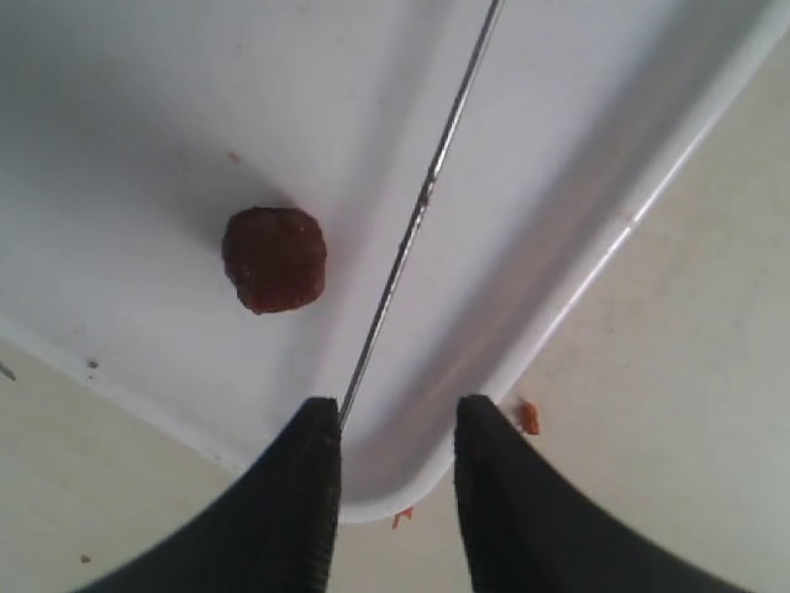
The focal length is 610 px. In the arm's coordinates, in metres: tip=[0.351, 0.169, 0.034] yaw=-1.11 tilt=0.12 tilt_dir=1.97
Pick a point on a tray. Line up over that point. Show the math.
Tray: pixel (157, 117)
Spot straight below the gripper: (417, 341)
Offset right in the image ≈ -0.069 m
Offset up in the image ≈ 0.055 m
Image right, in the arm's axes = (cos(yaw), sin(yaw)) = (cos(-1.11), sin(-1.11)) = (0.445, -0.896)
Image up, in the arm's axes = (-sin(yaw), cos(yaw)) = (0.896, 0.445)
Move = offset right × image right + offset up × image up = -0.069 × (0.445, -0.896) + 0.055 × (0.896, 0.445) = (0.019, 0.086) m
New position = tip + move = (0.351, 0.169) + (0.019, 0.086) = (0.370, 0.255) m
Distance to move = √(0.019² + 0.086²) = 0.088 m
Lined up before moving (within 0.02 m)? 0.088 ≥ 0.02, so no
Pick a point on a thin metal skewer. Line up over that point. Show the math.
Thin metal skewer: pixel (484, 37)
Spot straight below the gripper: (417, 341)
Offset right in the image ≈ 0.012 m
Offset up in the image ≈ 0.076 m
Image right, in the arm's axes = (cos(yaw), sin(yaw)) = (cos(-1.11), sin(-1.11)) = (0.445, -0.896)
Image up, in the arm's axes = (-sin(yaw), cos(yaw)) = (0.896, 0.445)
Move = offset right × image right + offset up × image up = 0.012 × (0.445, -0.896) + 0.076 × (0.896, 0.445) = (0.073, 0.023) m
New position = tip + move = (0.351, 0.169) + (0.073, 0.023) = (0.424, 0.192) m
Distance to move = √(0.073² + 0.023²) = 0.077 m
Lined up before moving (within 0.02 m)? 0.077 ≥ 0.02, so no
